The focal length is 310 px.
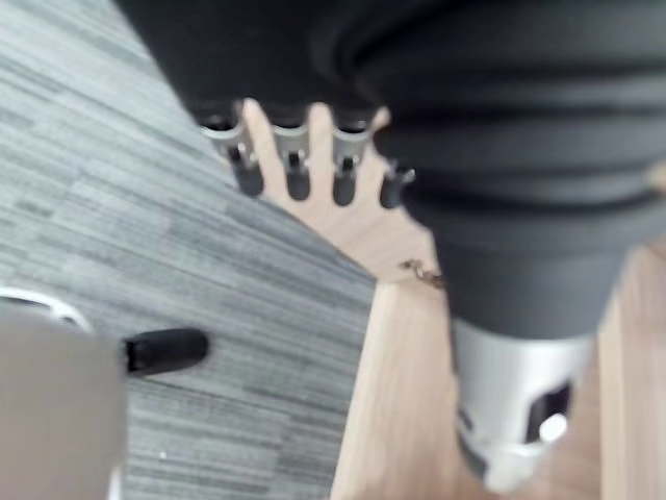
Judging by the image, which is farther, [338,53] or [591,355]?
[591,355]

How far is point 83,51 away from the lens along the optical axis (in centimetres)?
55.6

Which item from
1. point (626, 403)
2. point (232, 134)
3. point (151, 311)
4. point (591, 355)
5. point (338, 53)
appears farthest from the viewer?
point (151, 311)

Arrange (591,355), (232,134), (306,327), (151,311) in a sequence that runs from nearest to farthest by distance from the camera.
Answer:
1. (232,134)
2. (591,355)
3. (151,311)
4. (306,327)

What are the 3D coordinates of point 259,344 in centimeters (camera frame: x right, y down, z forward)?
(-14.7, 15.8, 57.0)

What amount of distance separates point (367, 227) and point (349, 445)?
1.304 feet

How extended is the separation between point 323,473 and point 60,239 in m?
0.58

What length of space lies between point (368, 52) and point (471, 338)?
0.05 m

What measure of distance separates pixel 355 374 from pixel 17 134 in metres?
0.70

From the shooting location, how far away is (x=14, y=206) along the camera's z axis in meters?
0.46

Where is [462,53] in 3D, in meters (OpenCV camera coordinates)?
(0.015, -0.025, 0.038)

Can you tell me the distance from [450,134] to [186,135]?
674 mm

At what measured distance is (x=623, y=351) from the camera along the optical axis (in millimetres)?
280

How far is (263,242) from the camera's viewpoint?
0.62 m

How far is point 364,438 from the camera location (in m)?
0.55

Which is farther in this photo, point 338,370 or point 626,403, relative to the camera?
point 338,370

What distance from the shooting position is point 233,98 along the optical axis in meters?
0.07

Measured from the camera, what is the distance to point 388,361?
0.60 meters

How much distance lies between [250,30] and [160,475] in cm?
60.2

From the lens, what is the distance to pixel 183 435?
1.598 ft

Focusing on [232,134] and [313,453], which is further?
[313,453]

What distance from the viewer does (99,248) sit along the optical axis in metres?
0.50

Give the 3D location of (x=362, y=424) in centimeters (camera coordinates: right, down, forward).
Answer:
(4.0, 30.2, 56.6)
